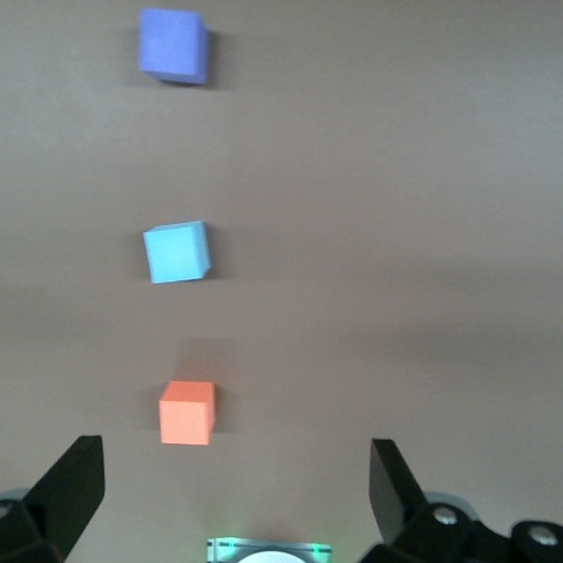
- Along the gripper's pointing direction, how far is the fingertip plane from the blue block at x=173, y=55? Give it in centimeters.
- 34.3 centimetres.
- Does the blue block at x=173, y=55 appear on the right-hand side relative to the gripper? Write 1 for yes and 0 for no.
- 0
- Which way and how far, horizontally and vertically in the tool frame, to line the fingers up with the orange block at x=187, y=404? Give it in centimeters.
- 9.4 centimetres left, then 14.3 centimetres down.
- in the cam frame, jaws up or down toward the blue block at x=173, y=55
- Up.
